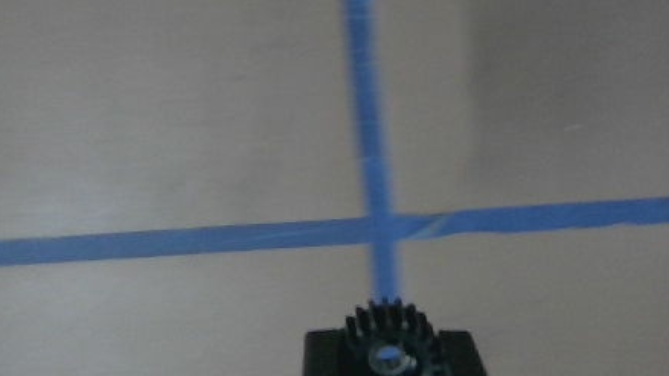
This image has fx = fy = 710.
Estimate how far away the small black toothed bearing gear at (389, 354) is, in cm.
14.8
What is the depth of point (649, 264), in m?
0.261
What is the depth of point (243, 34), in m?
0.245
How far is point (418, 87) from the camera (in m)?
0.249
